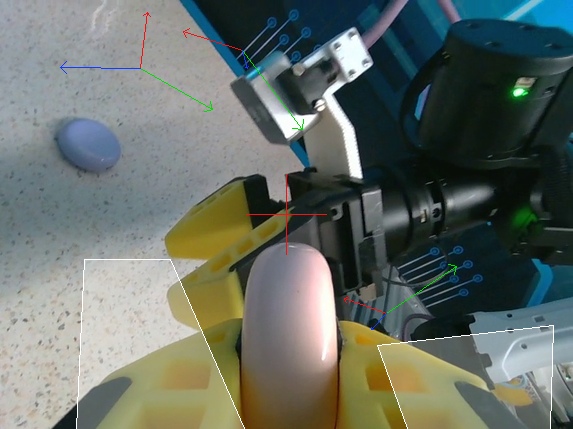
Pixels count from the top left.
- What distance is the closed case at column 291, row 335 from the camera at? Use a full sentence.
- From where the picture was taken, the closed case at column 291, row 335 is about 6.5 cm away.
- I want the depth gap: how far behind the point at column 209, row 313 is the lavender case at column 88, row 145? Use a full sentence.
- From the viewpoint, the lavender case at column 88, row 145 is farther than the point at column 209, row 313 by approximately 15.5 cm.
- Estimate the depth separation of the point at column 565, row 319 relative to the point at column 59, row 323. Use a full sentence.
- From the camera, the point at column 565, row 319 is more distant than the point at column 59, row 323 by 11.3 cm.
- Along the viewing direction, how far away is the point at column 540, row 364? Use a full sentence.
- Looking through the camera, the point at column 540, row 364 is about 34.8 cm away.
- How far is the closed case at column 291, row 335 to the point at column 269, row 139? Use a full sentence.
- In the real scene, the closed case at column 291, row 335 and the point at column 269, row 139 are separated by 14.0 cm, point to point.
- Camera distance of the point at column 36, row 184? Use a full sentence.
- The camera sees the point at column 36, row 184 at a depth of 26.3 cm.
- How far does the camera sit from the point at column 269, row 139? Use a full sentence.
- As far as I can tell, the point at column 269, row 139 is 19.0 cm from the camera.
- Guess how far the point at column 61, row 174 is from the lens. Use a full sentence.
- The point at column 61, row 174 sits 28.2 cm from the camera.
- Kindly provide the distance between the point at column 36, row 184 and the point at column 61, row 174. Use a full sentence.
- The real-world distance between the point at column 36, row 184 and the point at column 61, row 174 is approximately 2.3 cm.
